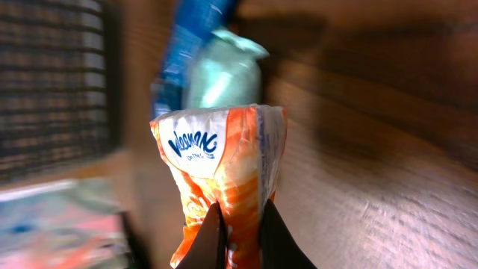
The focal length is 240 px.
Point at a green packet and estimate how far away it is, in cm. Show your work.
Position in the image: (225, 84)
Opposite edges: (193, 66), (260, 78)
Size in pixels = √((260 - 193)² + (78 - 66)²) = 68 px
True size ≈ 4.7 cm
Depth = focal length × true size / size in pixels = 240 × 4.7 / 68 = 16.6 cm
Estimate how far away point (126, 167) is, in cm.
57.5
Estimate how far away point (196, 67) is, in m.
0.166
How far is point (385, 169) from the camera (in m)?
0.109
